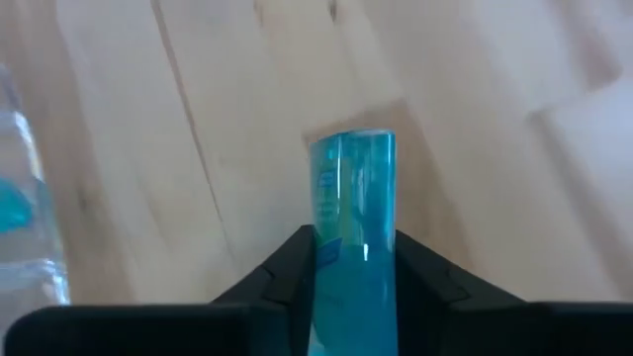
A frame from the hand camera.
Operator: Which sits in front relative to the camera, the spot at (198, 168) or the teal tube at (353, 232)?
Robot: The teal tube at (353, 232)
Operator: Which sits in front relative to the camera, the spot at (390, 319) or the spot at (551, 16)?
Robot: The spot at (390, 319)
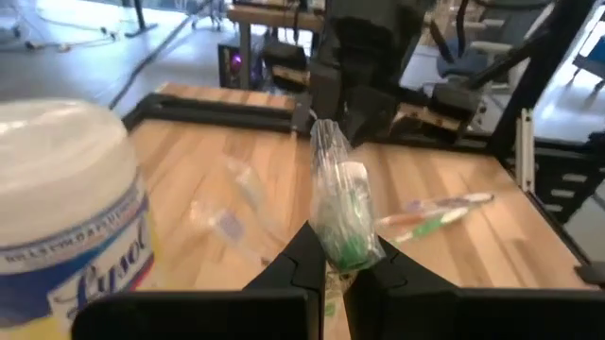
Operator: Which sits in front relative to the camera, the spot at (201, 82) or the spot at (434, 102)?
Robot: The spot at (434, 102)
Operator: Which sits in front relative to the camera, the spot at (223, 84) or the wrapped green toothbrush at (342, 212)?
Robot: The wrapped green toothbrush at (342, 212)
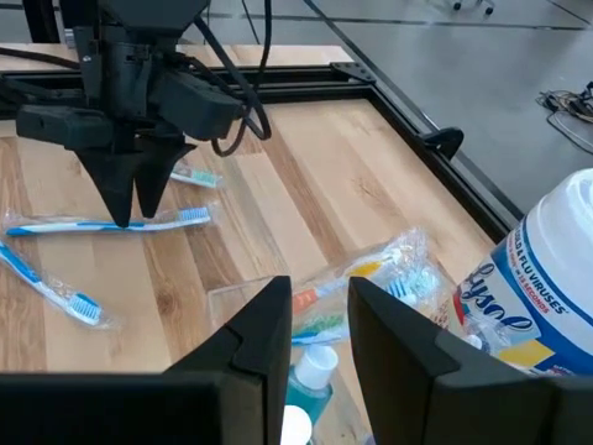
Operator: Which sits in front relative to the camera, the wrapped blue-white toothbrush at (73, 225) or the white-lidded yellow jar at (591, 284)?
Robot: The white-lidded yellow jar
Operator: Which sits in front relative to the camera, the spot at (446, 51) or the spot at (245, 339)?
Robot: The spot at (245, 339)
